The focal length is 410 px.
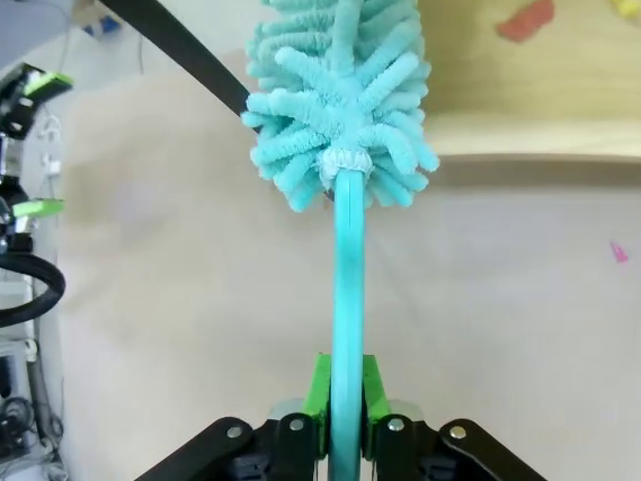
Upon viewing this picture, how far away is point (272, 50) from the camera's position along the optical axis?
136 mm

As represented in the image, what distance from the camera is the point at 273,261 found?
1.352ft

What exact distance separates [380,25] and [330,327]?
0.982ft

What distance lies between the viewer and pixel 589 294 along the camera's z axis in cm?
30.4

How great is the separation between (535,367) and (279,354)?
0.246 m

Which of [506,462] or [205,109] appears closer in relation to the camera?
[506,462]

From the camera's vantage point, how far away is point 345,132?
0.411 ft

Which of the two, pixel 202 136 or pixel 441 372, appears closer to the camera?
pixel 441 372

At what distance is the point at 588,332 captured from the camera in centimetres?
30.1

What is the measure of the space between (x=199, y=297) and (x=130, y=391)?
0.178 meters

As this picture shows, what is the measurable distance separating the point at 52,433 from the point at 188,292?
1.846 meters

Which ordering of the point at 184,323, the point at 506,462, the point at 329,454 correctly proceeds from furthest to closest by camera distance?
the point at 184,323, the point at 329,454, the point at 506,462

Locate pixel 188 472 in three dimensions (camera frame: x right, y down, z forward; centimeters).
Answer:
(-3.1, 5.3, 8.1)

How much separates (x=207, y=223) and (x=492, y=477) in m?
0.409

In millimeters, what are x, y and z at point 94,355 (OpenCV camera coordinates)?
(-319, 158, 501)

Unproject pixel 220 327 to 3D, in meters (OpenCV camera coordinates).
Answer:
(-0.109, 0.093, 0.428)

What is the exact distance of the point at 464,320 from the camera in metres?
0.342

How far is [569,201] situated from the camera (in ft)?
1.044

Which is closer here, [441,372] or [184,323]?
[441,372]

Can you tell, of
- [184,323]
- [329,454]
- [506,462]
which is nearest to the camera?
[506,462]

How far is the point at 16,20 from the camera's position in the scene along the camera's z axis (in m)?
1.708

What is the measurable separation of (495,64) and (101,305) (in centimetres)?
52.7

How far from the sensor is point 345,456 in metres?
0.103
